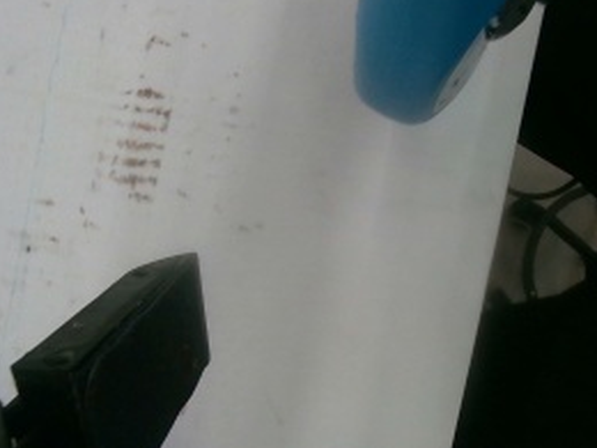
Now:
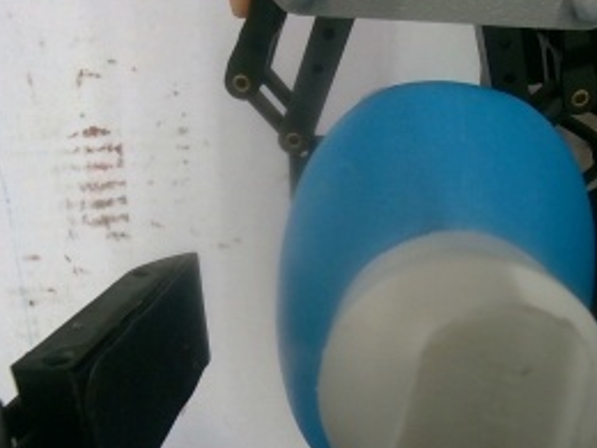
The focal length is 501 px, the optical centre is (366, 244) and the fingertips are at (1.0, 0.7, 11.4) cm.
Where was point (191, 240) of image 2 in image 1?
[213, 216]
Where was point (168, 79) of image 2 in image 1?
[233, 61]
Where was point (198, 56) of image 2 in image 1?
[265, 47]
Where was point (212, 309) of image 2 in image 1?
[214, 305]
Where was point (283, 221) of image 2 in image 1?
[309, 216]
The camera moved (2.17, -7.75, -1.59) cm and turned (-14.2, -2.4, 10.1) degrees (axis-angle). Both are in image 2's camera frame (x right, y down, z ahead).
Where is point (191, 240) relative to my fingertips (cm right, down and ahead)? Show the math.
Match in image 1: (213, 216)
Lens distortion: small
Corrected for the turn = (213, 216) rotated by (14.2, 2.4, -10.1) degrees = (216, 116)
Disparity in y = 116 − 240 = -124 px
Pixels from centre = 116 − 244 = -128 px
Depth = (focal length × move down − pixels from centre × move ahead) ÷ disparity = (501 × (-7.75) − (-128) × (-1.59)) ÷ (-124) = (-3882.75 − 203.52) ÷ (-124) = -4086.27 ÷ (-124) = 33.0 cm
Right of the camera = (x − centre x) × depth ÷ focal length = (191 − 366) × 33.0 ÷ 501 = -11.5 cm
Down from the camera = (y − centre y) × depth ÷ focal length = (240 − 244) × 33.0 ÷ 501 = -0.3 cm
From the fingertips = (right, down, depth) − fingertips = (-11.5, -0.3, 33.0) − (1.0, 0.7, 11.4) = (-12.5, -1.0, 21.6) cm
Between the fingers? no
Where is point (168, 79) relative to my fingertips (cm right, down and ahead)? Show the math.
Match in image 1: (233, 61)
Lens distortion: small
Corrected for the turn = (233, 61) rotated by (14.2, 2.4, -10.1) degrees = (195, -64)
Disparity in y = -64 − 79 = -143 px
Pixels from centre = -64 − 244 = -308 px
Depth = (focal length × move down − pixels from centre × move ahead) ÷ disparity = (501 × (-7.75) − (-308) × (-1.59)) ÷ (-143) = (-3882.75 − 489.72) ÷ (-143) = -4372.47 ÷ (-143) = 30.6 cm
Right of the camera = (x − centre x) × depth ÷ focal length = (168 − 366) × 30.6 ÷ 501 = -12.1 cm
Down from the camera = (y − centre y) × depth ÷ focal length = (79 − 244) × 30.6 ÷ 501 = -10.1 cm
From the fingertips = (right, down, depth) − fingertips = (-12.1, -10.1, 30.6) − (1.0, 0.7, 11.4) = (-13.1, -10.8, 19.2) cm
Between the fingers? no
